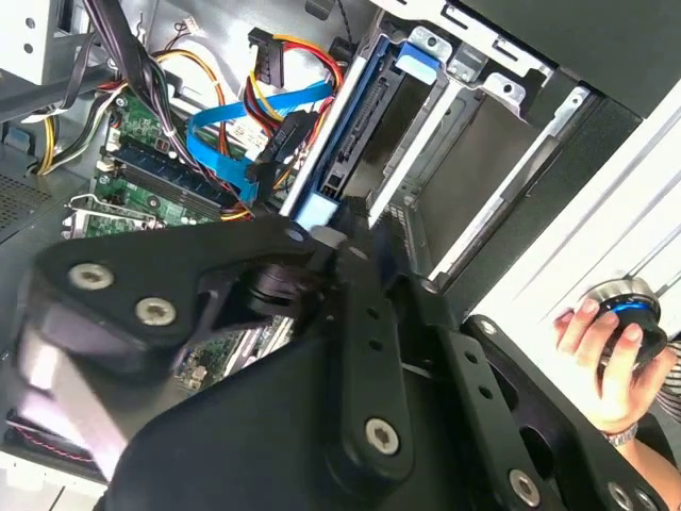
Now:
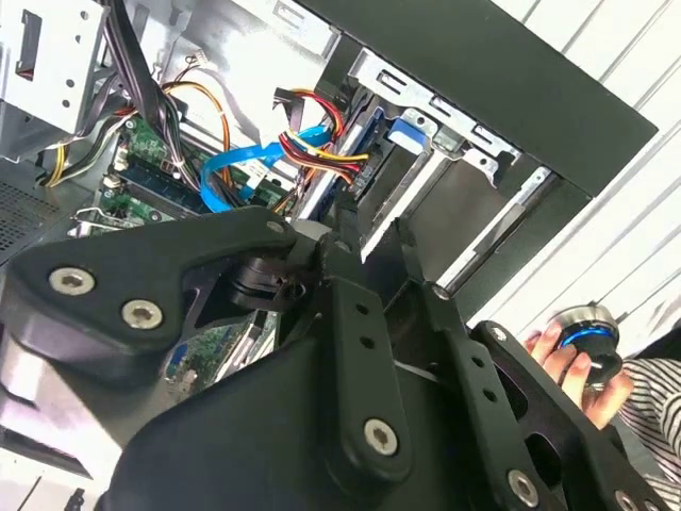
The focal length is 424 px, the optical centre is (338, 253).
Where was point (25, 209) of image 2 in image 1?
[14, 196]
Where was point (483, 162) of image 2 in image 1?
[507, 89]
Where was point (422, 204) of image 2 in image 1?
[437, 173]
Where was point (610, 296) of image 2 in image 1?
[648, 267]
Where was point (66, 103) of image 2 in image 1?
[28, 48]
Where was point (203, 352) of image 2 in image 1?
[213, 348]
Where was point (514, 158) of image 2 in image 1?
[545, 77]
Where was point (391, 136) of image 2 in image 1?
[398, 64]
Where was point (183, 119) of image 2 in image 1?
[176, 94]
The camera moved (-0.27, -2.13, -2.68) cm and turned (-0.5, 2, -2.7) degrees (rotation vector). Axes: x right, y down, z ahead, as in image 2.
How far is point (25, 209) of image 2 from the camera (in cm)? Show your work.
Same point in image 1: (14, 196)
Lens distortion: small
With the camera's turn undone = (14, 196) rotated by (0.5, -2, 2.7) degrees = (-7, 175)
Disparity in y = 175 - 209 = -34 px
Pixels from centre = 175 - 253 = -78 px
Depth = (focal length * move down - pixels from centre * move ahead) / disparity = (424 * (-2.13) - (-78) * (-2.68)) / (-34) = (-903.12 - 209.04) / (-34) = -1112.16 / (-34) = 32.7 cm
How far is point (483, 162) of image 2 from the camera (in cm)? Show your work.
Same point in image 1: (507, 89)
Lens distortion: small
With the camera's turn undone = (507, 89) rotated by (0.5, -2, 2.7) degrees = (498, 95)
Disparity in y = 95 - 162 = -67 px
Pixels from centre = 95 - 253 = -158 px
Depth = (focal length * move down - pixels from centre * move ahead) / disparity = (424 * (-2.13) - (-158) * (-2.68)) / (-67) = (-903.12 - 423.44) / (-67) = -1326.56 / (-67) = 19.8 cm
